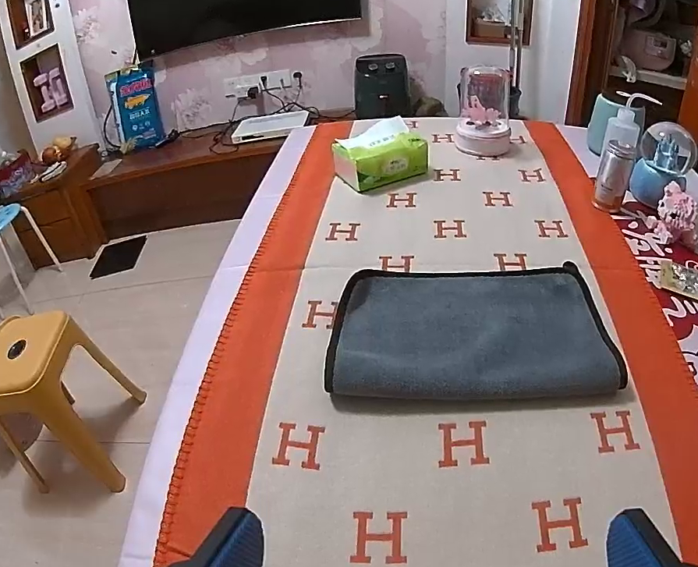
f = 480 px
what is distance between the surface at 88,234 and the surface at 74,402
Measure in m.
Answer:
1.04
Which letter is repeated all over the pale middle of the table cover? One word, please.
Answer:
H
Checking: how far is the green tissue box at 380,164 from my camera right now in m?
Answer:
0.76
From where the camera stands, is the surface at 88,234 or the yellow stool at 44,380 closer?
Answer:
yellow stool at 44,380
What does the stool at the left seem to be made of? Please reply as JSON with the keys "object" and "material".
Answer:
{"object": "stool", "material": "plastic"}
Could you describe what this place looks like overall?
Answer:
It looks like a lived-in home room, with a long table under a patterned cover and a folded grey cloth lying on it. Tissues and small ornaments sit toward the far end and right side of the table. Beyond it are a wall-mounted screen, a low wooden cabinet with cables and floral wallpaper, and stools stand on the tiled floor to the left.
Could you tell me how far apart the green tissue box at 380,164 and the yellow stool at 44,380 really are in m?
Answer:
0.95
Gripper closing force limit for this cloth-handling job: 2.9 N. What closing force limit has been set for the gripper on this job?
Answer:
The gripper's closing force limit is set to 2.9 N.
